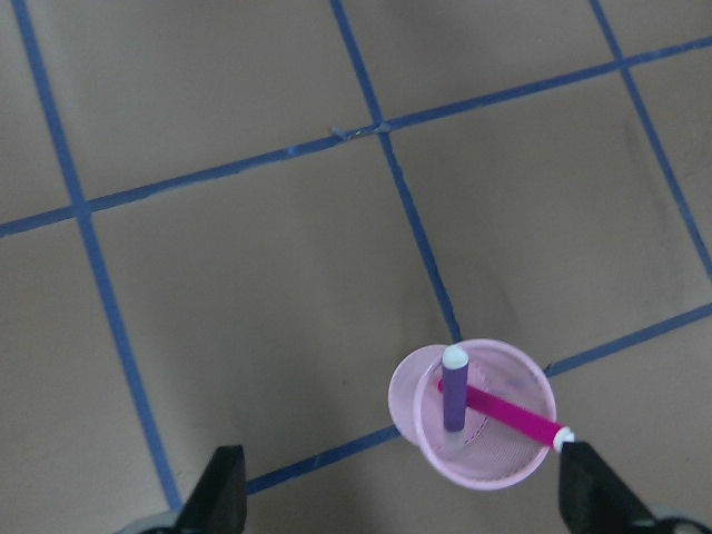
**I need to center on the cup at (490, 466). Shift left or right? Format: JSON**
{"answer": "right"}

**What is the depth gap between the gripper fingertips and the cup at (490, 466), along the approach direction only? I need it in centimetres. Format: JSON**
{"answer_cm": 16.3}

